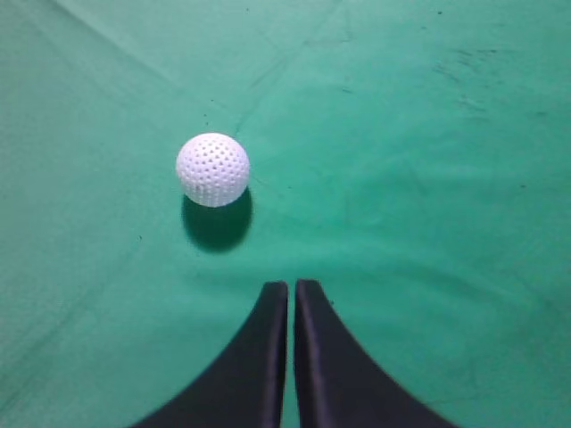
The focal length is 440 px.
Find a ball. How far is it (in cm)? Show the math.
Location: (212, 162)
Edges: (212, 133), (212, 207)
Span in the image = 207 - 133 = 74 px
Physical span ≈ 3.9 cm
Distance from the camera = focal length × physical span / span in the image = 440 × 3.9 / 74 = 23.2 cm
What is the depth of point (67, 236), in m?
0.249
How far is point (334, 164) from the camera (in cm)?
26.7
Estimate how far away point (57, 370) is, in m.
0.230
